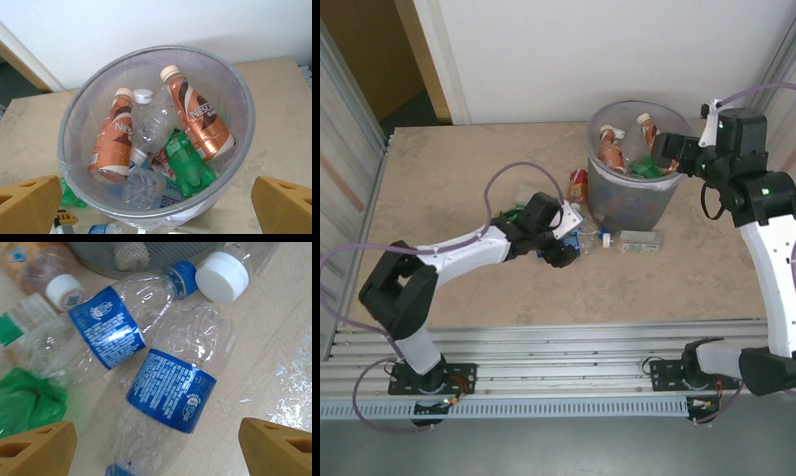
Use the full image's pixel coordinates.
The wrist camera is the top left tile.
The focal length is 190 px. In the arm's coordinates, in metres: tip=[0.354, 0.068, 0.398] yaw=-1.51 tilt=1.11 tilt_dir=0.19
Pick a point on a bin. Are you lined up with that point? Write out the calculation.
Bin: pixel (244, 104)
Spot straight below the gripper: (186, 219)
Gap right in the image ≈ 0.080 m
Gap up in the image ≈ 0.116 m
Image right, in the arm's axes = (cos(yaw), sin(yaw)) = (cos(-1.51), sin(-1.51)) = (0.061, -0.998)
Image up, in the arm's axes = (-sin(yaw), cos(yaw)) = (0.998, 0.061)
Move = gap right × image right + gap up × image up = 0.080 × (0.061, -0.998) + 0.116 × (0.998, 0.061) = (0.121, -0.073) m
Target = tip + move = (0.354, 0.068) + (0.121, -0.073) = (0.475, -0.005) m
Length of the move = √(0.121² + (-0.073)²) = 0.141 m
Lined up (within 0.02 m)? 0.141 ≥ 0.02, so no
